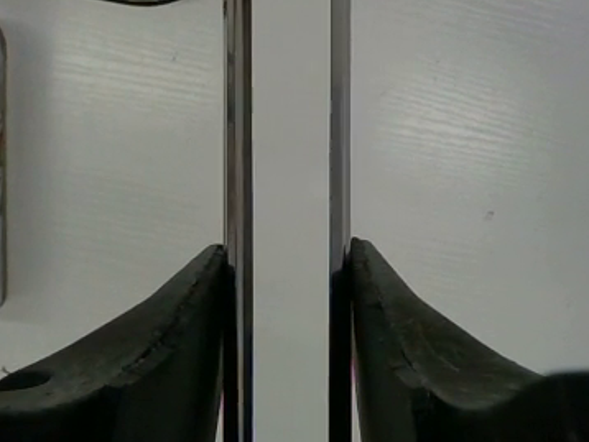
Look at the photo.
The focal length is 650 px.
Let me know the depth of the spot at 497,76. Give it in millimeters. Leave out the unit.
280
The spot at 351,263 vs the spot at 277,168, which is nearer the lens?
spot at 351,263
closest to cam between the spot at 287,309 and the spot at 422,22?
spot at 422,22
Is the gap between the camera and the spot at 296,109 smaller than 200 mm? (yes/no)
No.
